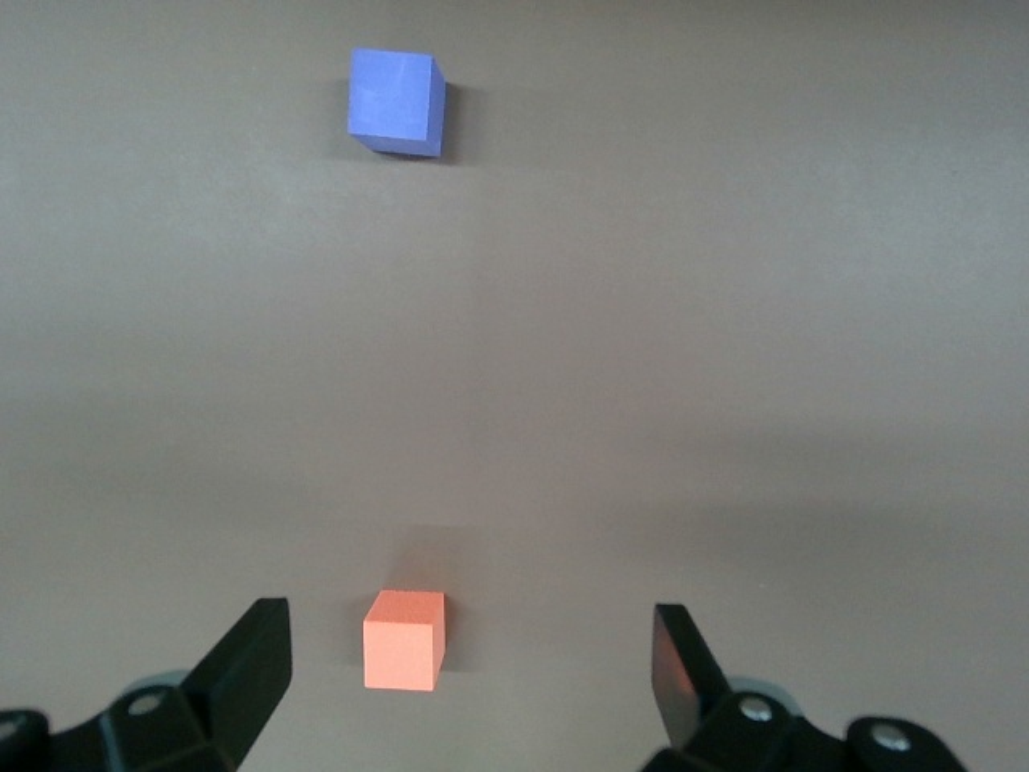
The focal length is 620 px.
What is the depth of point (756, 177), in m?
0.510
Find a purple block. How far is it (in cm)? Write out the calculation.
Position in the image: (394, 100)
Edge pixels: (349, 100), (444, 106)
Size in the image = √((444 - 349)² + (106 - 100)²) = 95 px
Real size ≈ 7.3 cm
Distance from the camera = focal length × real size / size in the image = 620 × 7.3 / 95 = 47.6 cm
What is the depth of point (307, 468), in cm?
56.8
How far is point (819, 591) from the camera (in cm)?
56.8
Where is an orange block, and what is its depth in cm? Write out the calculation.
Position in the image: (404, 637)
Edge pixels: (404, 591), (404, 690)
Size in the image = 690 - 591 = 99 px
Real size ≈ 8.4 cm
Distance from the camera = focal length × real size / size in the image = 620 × 8.4 / 99 = 52.6 cm
